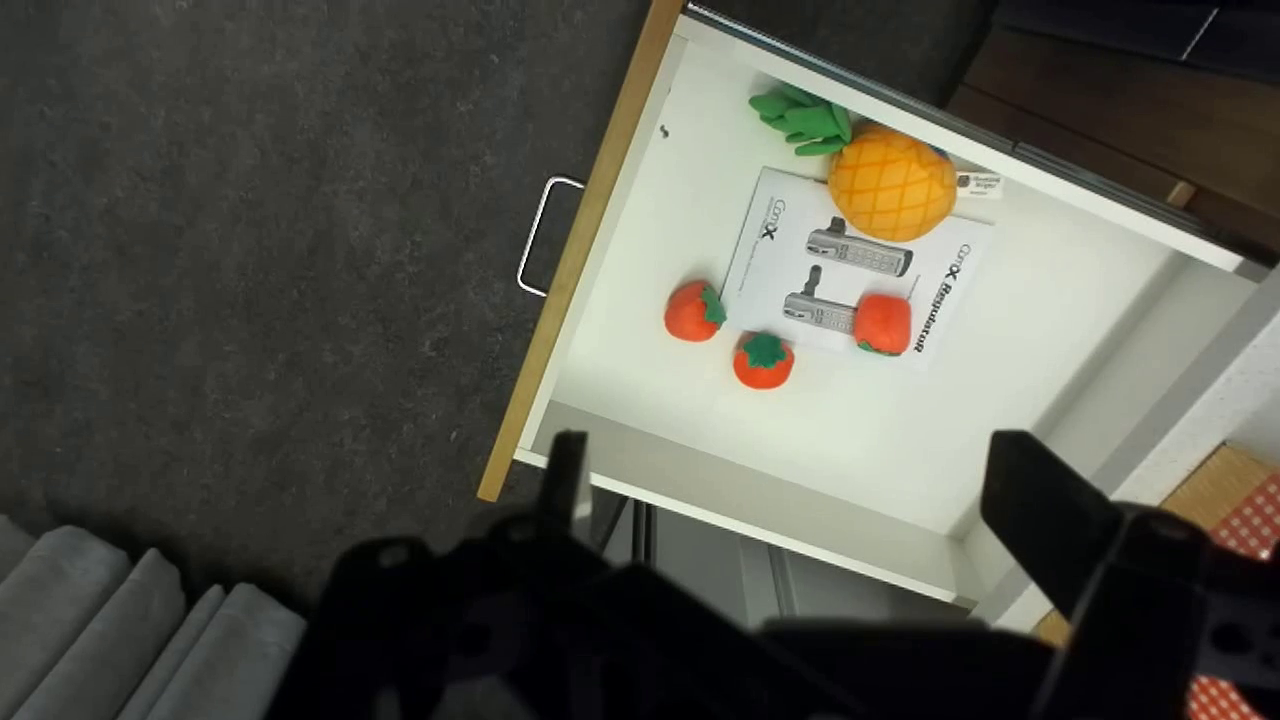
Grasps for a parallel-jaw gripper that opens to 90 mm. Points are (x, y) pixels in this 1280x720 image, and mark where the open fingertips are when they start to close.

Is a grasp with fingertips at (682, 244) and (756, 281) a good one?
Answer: No

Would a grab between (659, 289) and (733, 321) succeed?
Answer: Yes

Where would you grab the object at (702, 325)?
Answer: [[655, 309], [734, 307]]

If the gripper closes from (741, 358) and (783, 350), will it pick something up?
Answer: No

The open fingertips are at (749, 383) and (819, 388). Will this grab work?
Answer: No

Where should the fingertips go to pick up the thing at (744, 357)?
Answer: [[723, 360], [801, 346]]

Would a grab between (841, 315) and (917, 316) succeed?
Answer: Yes

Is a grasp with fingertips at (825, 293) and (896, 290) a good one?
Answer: No

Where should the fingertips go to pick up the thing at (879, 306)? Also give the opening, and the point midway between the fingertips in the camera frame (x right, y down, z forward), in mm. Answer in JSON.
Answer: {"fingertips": [[842, 319], [914, 320]], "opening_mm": 64, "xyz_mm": [214, -37, 665]}

